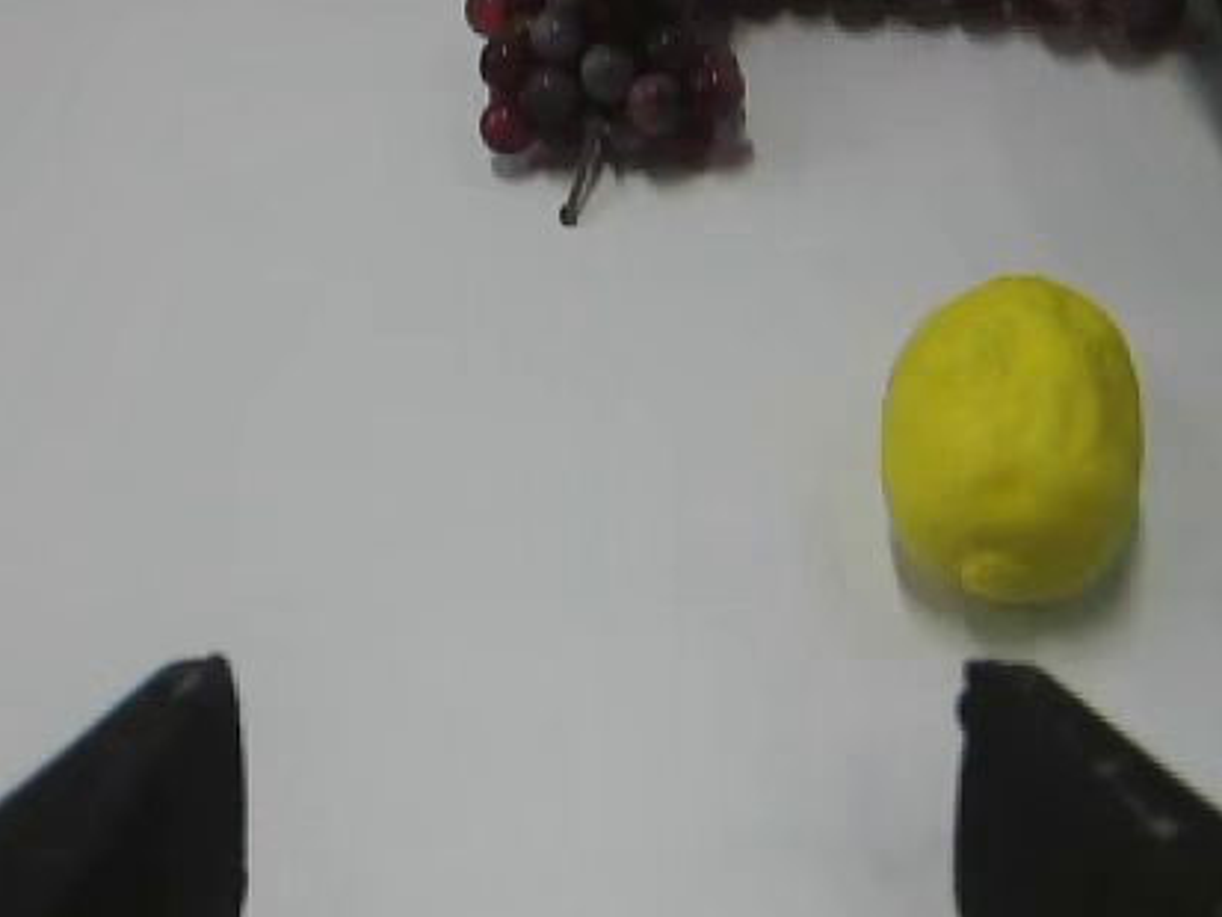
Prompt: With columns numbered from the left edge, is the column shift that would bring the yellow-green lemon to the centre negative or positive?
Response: Negative

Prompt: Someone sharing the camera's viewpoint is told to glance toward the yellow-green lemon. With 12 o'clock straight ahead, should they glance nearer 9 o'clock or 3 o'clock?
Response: 3 o'clock

